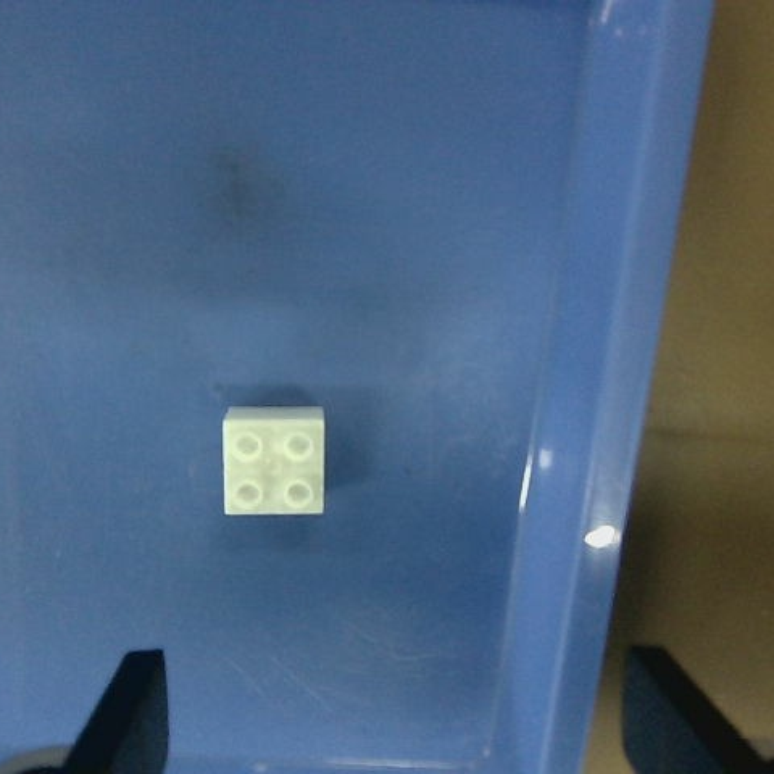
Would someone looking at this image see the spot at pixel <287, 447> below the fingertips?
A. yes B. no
B
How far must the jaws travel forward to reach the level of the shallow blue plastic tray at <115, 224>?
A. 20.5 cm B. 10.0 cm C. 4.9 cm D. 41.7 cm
B
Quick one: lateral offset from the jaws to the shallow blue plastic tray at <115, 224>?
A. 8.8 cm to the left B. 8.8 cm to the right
A
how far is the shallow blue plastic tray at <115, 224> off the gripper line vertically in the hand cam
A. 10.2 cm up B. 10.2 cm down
A
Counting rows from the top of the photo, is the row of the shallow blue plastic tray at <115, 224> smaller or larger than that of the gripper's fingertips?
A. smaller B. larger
A
